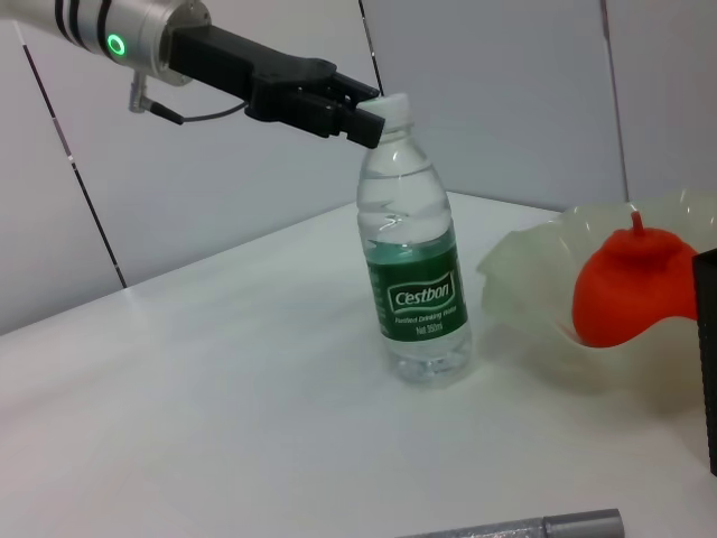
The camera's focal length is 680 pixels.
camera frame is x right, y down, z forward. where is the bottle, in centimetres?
(2.4, -4.0, 42.2)

